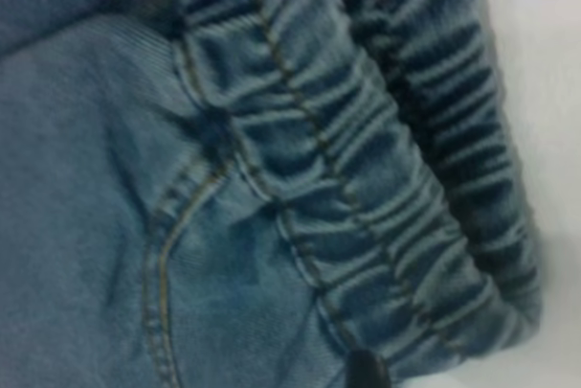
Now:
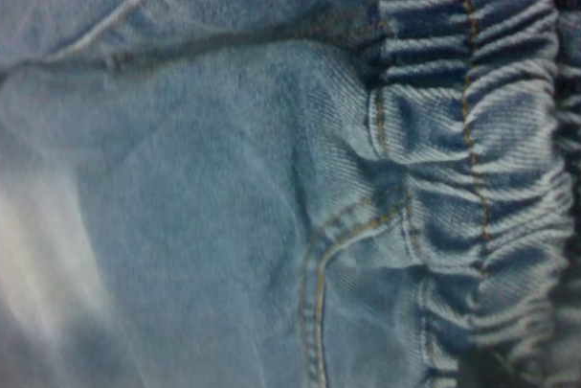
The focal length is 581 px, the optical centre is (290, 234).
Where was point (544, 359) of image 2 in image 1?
moved
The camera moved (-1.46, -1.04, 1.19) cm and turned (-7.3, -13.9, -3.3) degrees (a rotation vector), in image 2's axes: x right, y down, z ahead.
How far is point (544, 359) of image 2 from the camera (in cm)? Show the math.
Match in image 1: it moved, so can't triangulate
Depth by eye ≈ 12.7 cm
